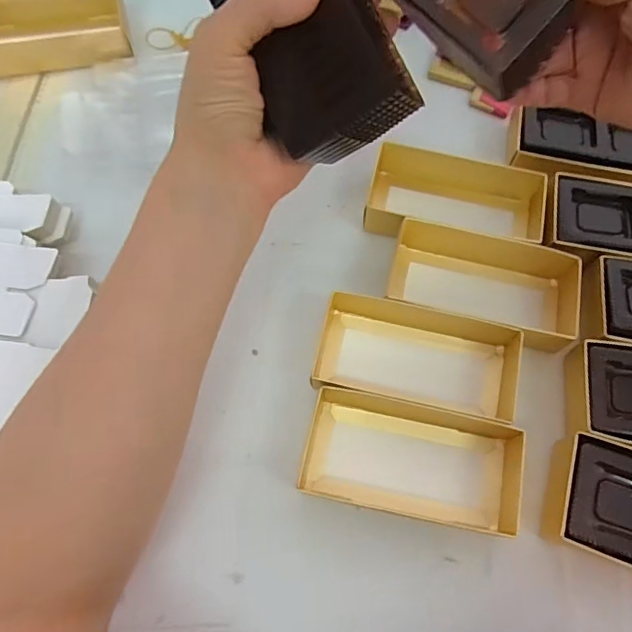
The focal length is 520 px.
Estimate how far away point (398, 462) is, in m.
0.279
